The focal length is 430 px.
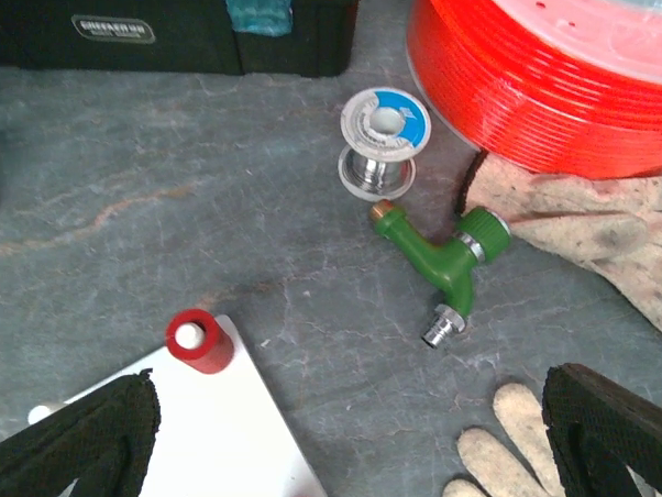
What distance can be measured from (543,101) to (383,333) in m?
0.199

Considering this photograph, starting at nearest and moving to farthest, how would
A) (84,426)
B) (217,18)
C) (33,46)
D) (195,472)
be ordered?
1. (84,426)
2. (195,472)
3. (217,18)
4. (33,46)

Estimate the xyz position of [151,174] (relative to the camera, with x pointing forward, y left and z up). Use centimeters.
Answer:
(35.1, 14.8, 6.1)

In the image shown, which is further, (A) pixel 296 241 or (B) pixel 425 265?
(A) pixel 296 241

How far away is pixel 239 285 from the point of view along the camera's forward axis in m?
0.318

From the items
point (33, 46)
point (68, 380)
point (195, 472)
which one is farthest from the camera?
point (33, 46)

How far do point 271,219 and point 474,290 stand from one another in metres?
0.167

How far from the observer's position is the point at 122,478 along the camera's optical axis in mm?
84

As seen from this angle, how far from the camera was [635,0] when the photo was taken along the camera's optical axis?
27.0cm

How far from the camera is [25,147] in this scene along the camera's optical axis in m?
0.356

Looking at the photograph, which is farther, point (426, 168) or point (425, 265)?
point (426, 168)

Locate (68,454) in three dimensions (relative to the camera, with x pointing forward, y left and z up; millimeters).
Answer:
(69, 42, -33)

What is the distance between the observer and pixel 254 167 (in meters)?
0.357

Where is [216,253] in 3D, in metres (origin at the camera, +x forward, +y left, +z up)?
(0.327, 0.088, -0.004)

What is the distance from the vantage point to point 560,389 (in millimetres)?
90

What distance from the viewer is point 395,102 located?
0.310 m

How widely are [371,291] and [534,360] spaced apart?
0.127 m

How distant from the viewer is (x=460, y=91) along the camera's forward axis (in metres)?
0.341

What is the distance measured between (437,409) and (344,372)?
0.222ft

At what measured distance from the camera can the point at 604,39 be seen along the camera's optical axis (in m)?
0.258

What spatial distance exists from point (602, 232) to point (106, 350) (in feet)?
1.217

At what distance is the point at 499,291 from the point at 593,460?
25.6cm

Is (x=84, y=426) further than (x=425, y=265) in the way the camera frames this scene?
No
